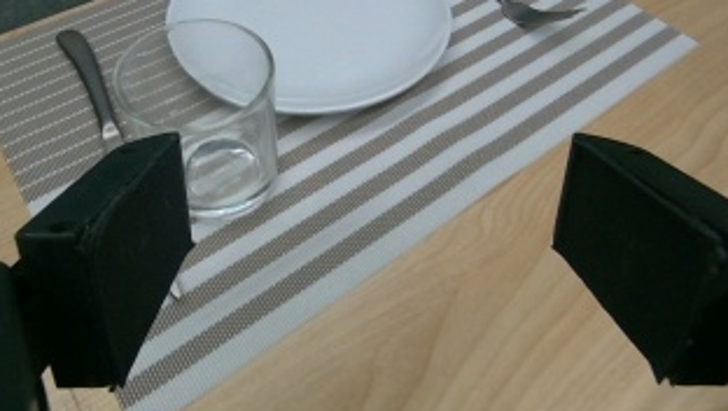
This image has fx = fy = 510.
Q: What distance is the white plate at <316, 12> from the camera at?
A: Approximately 0.375 metres.
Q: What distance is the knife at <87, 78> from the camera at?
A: Approximately 0.326 metres.
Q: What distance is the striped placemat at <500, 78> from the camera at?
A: Approximately 0.353 metres.
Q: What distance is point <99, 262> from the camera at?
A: Approximately 0.070 metres.
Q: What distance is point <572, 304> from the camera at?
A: Approximately 0.267 metres.
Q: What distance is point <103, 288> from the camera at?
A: Approximately 0.071 metres.
